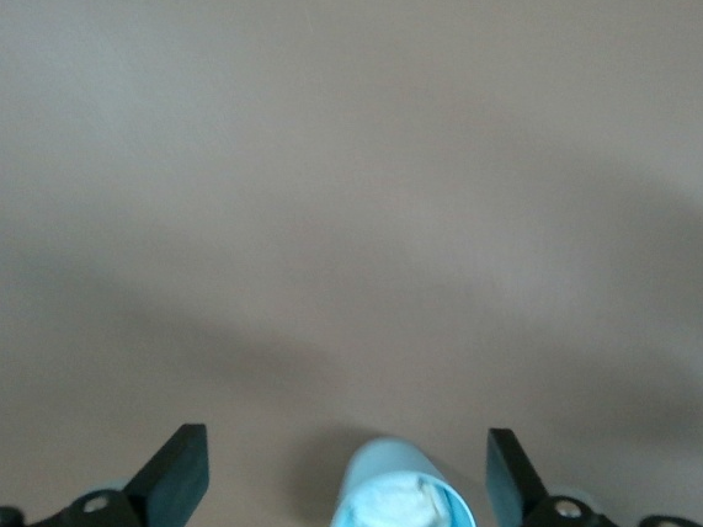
1. gripper axis vs the light-blue cup near x=387, y=458: inside 40mm? Reply YES or NO.
NO
2. How far is the light-blue cup near x=387, y=458 in front of your fingers, counting only the gripper's forward direction? (in mm)
128mm
